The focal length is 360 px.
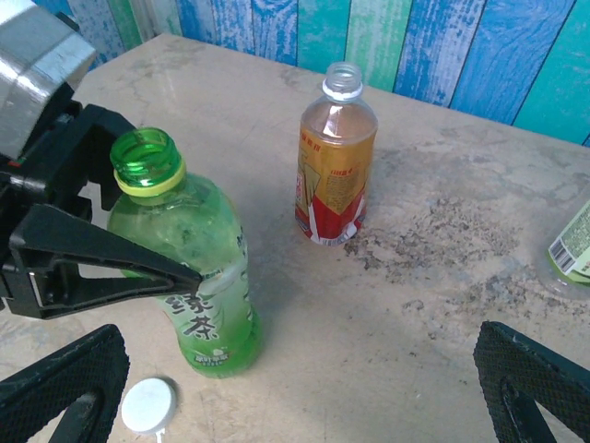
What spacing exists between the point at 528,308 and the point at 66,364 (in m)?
0.38

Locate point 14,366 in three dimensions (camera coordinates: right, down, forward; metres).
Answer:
(-0.245, 0.128, 0.311)

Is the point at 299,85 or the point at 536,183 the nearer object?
the point at 536,183

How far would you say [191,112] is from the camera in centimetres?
56.5

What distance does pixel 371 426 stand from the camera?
0.909 feet

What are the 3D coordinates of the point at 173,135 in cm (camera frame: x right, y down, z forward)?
(-17.8, -12.3, 52.8)

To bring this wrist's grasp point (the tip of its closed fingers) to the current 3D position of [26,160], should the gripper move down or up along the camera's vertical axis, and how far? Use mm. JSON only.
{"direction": "up", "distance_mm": 59}

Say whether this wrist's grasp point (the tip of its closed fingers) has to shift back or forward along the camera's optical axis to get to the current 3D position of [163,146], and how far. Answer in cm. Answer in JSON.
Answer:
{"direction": "forward", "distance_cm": 6.3}

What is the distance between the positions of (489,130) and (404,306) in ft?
1.08

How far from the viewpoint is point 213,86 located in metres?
0.62

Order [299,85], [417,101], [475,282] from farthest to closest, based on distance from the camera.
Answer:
[299,85], [417,101], [475,282]

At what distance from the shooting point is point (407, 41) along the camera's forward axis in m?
0.55

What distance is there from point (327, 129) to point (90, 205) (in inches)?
7.01

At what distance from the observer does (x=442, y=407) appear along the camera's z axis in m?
0.28

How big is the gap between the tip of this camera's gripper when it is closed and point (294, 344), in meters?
0.24

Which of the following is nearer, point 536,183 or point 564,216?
point 564,216

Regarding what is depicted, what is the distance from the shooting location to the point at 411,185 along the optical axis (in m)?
0.45

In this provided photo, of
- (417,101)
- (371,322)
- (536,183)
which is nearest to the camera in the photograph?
(371,322)

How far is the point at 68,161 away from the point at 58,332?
9.23 inches

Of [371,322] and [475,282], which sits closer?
[371,322]

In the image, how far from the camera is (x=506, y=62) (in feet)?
1.63

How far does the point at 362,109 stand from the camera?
0.960 feet

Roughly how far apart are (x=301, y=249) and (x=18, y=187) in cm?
27.0

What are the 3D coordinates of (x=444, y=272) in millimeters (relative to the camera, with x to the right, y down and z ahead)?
(152, 54, 366)

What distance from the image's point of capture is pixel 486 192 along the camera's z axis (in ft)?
1.44

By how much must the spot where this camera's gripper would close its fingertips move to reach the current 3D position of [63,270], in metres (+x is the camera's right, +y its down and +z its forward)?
(-0.111, -0.008, 0.073)

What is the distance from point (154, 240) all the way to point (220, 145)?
0.36 meters
